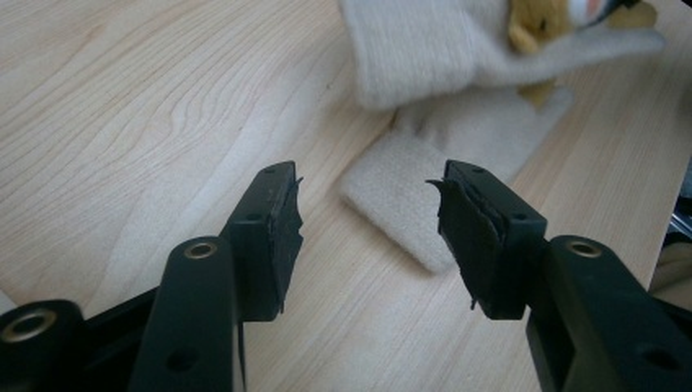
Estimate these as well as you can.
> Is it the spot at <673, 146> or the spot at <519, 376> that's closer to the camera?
the spot at <519, 376>
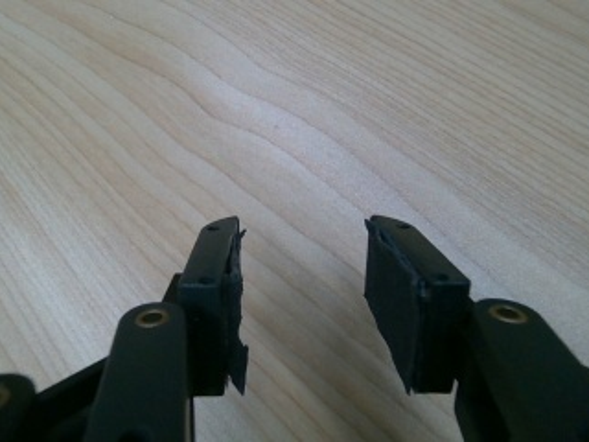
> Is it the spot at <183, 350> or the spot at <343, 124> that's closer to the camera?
the spot at <183, 350>
